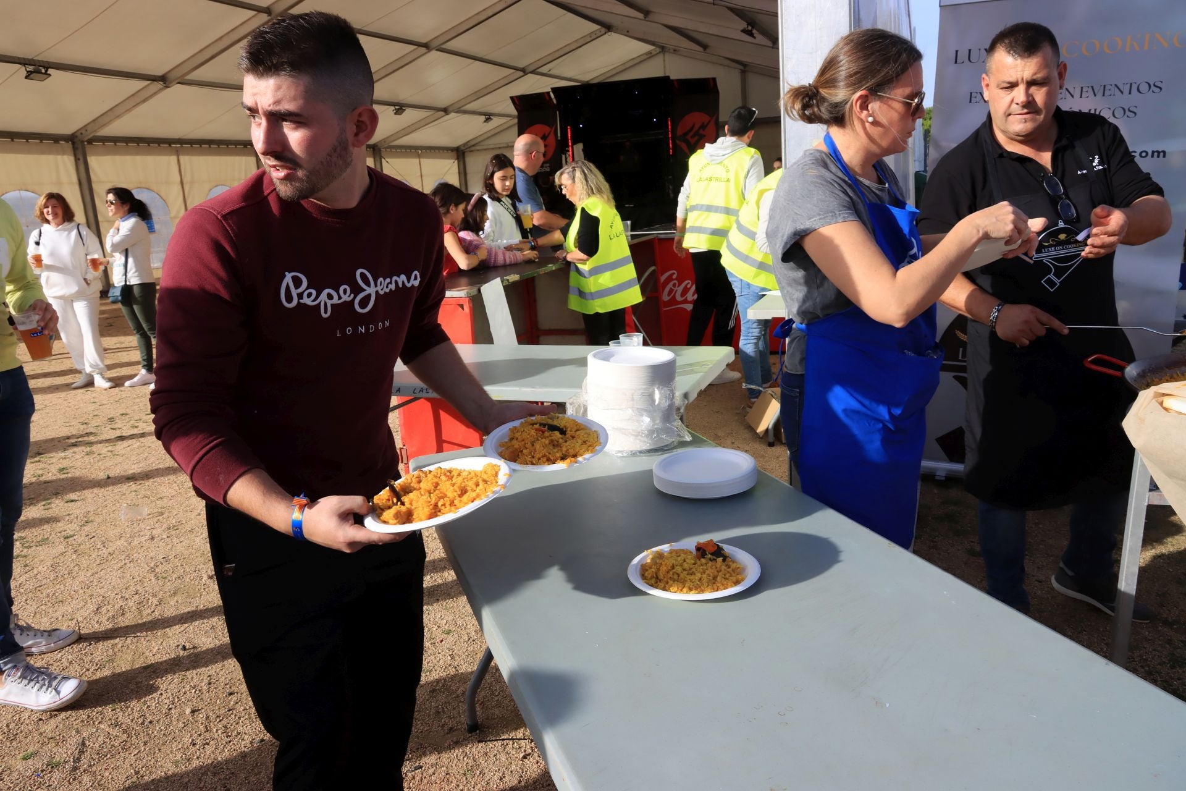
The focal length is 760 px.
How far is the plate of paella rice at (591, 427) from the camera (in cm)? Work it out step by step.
Edge pixels: (485, 453), (607, 432)
True size ≈ 26.7 cm
Size in pixels = √((607 − 485)² + (453 − 432)²) = 124 px
Distance from the camera = focal length × true size / size in pixels = 760 × 26.7 / 124 = 163.6 cm
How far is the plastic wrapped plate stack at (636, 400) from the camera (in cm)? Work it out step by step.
Edge pixels: (636, 346), (636, 454)
True size ≈ 27.9 cm
Size in pixels = 454 − 346 = 108 px
Distance from the camera = focal length × true size / size in pixels = 760 × 27.9 / 108 = 196.3 cm
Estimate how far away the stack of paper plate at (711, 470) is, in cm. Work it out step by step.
Edge pixels: (652, 472), (757, 472)
True size ≈ 24.3 cm
Size in pixels = 757 − 652 = 105 px
Distance from the camera = focal length × true size / size in pixels = 760 × 24.3 / 105 = 175.9 cm
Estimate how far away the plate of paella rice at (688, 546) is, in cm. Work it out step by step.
Edge pixels: (627, 569), (761, 569)
True size ≈ 23.7 cm
Size in pixels = 761 − 627 = 134 px
Distance from the camera = focal length × true size / size in pixels = 760 × 23.7 / 134 = 134.4 cm
